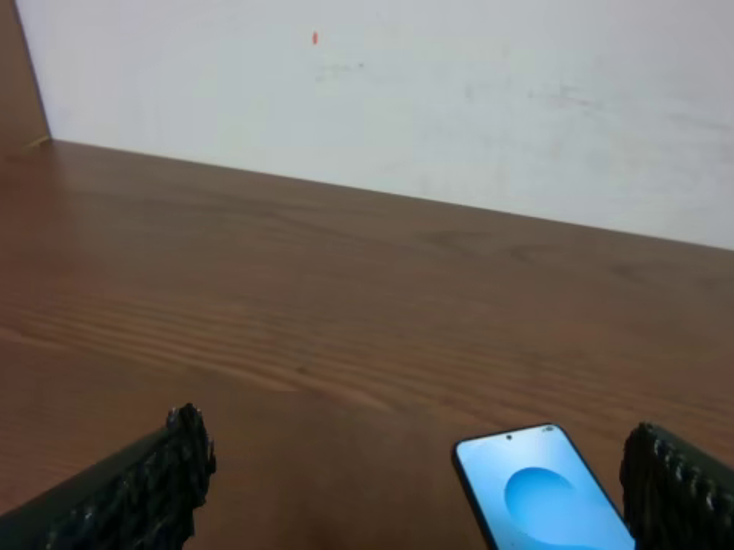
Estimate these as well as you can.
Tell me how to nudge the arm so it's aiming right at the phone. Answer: right: 6.8 cm / down: 15.5 cm
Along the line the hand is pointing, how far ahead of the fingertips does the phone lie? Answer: 11.3 cm
